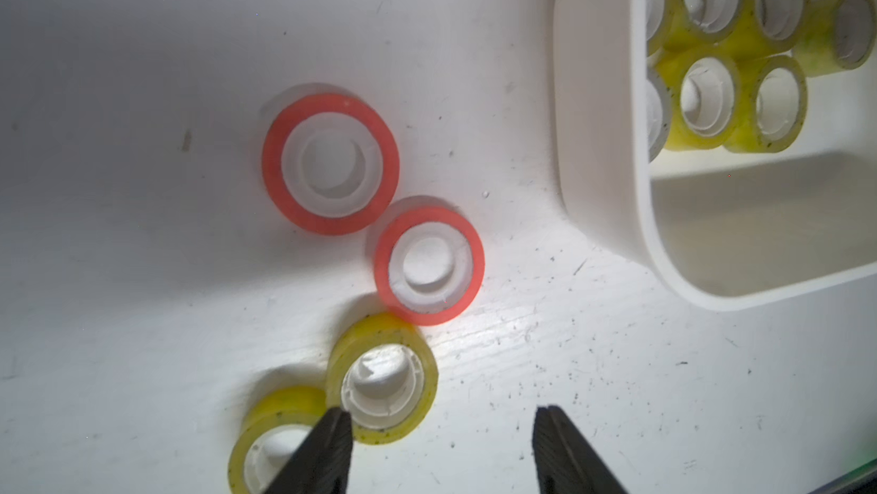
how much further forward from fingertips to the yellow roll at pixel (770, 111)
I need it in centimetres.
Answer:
14.4 cm
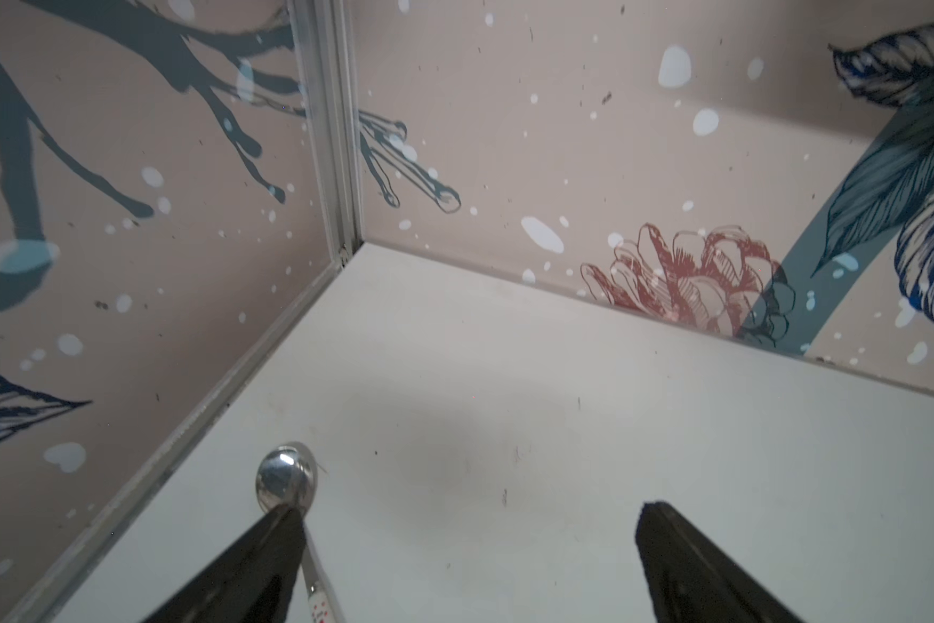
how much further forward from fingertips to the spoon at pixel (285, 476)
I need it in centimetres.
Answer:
12.3 cm
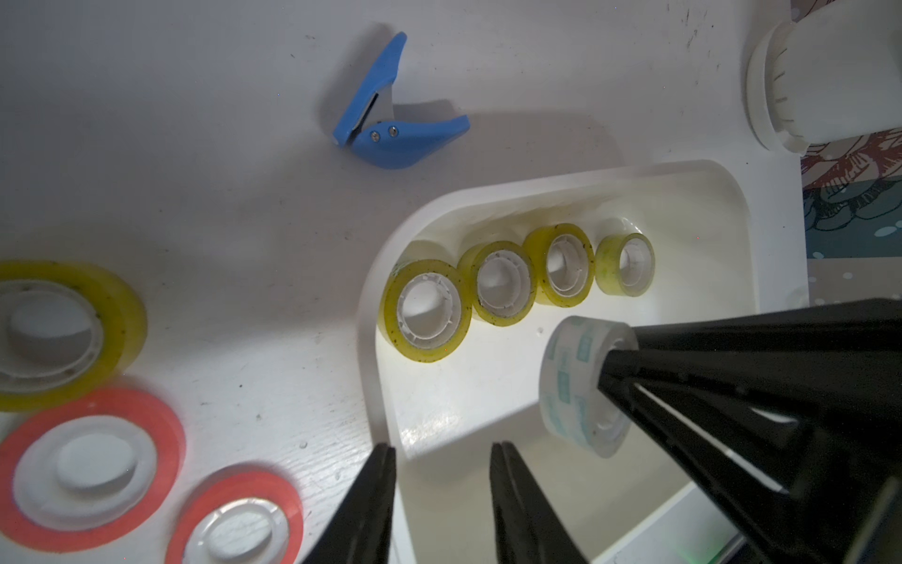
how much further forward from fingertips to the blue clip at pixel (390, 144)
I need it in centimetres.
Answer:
9.5 cm
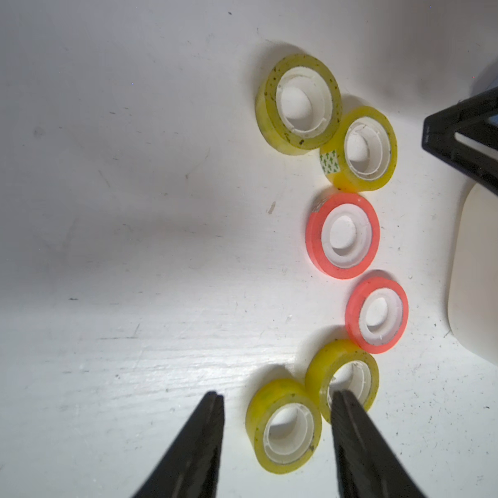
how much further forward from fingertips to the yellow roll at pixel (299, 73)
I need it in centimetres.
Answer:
11.9 cm
